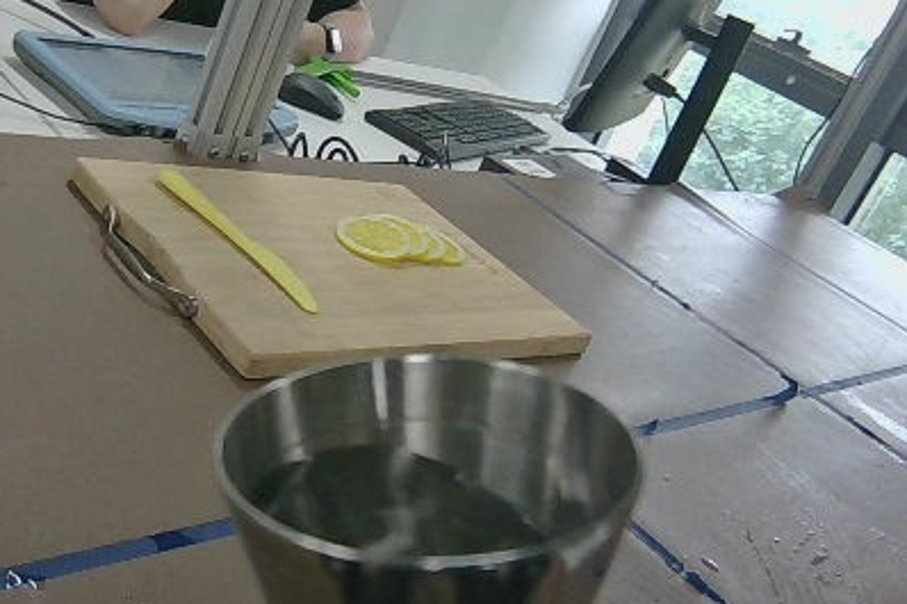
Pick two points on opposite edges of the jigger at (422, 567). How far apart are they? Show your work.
Actual span ≈ 6.7 cm
Endpoints: (254, 567), (609, 567)
Span in pixels = 609 − 254 = 355 px
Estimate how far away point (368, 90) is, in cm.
172.3
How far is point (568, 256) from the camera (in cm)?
101.4
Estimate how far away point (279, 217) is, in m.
0.772
